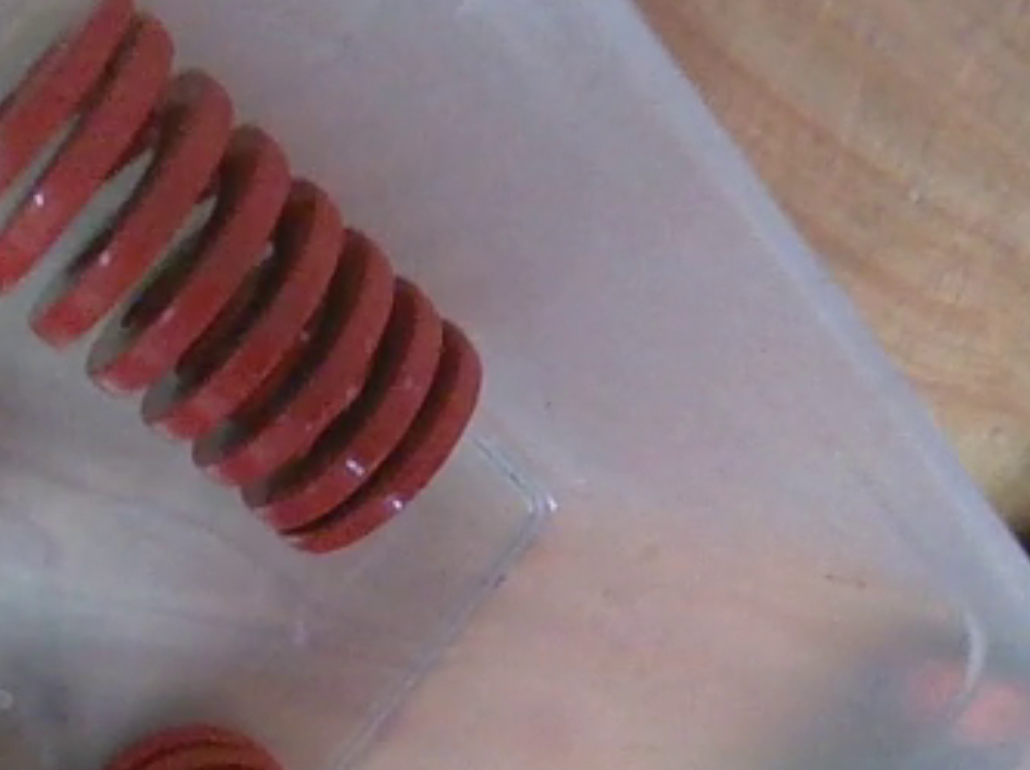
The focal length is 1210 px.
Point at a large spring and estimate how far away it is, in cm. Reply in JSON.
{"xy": [320, 388], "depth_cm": 11.4}
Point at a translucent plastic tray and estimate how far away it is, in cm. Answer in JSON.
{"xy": [691, 616], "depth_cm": 18.0}
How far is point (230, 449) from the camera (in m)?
0.118
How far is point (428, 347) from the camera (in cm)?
11.9
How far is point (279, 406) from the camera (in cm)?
11.5
